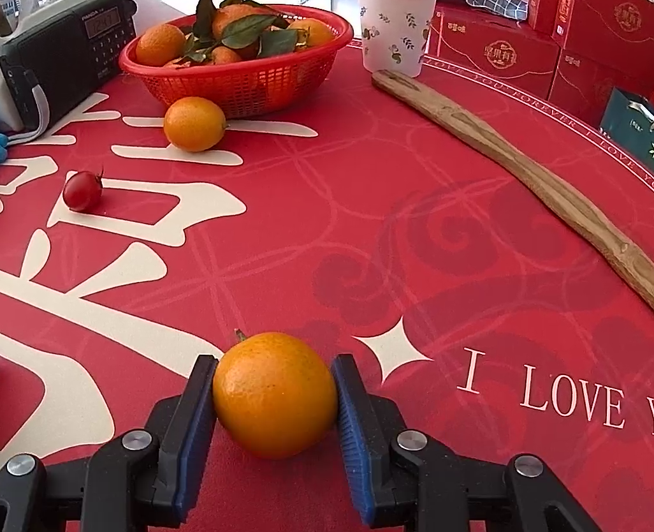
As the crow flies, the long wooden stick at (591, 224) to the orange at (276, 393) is 0.190m.
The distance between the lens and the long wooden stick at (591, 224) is 0.181m.
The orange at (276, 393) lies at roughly 0.092m from the camera.
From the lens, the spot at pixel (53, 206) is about 0.190m away.
